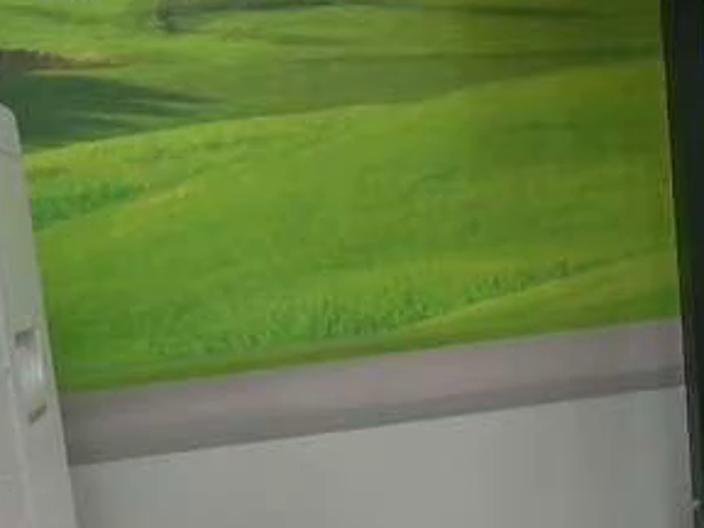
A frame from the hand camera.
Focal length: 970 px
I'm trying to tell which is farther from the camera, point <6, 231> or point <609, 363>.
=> Point <609, 363>
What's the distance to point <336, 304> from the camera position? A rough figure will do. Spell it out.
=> One hundred fifteen centimetres
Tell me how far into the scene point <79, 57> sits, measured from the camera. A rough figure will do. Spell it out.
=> One hundred twelve centimetres
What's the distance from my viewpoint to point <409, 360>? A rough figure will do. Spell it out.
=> One hundred fifteen centimetres
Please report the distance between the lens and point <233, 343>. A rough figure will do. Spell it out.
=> One hundred fourteen centimetres
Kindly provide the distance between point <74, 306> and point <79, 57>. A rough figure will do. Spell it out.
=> Twenty-eight centimetres
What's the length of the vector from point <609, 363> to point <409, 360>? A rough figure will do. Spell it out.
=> Twenty-five centimetres
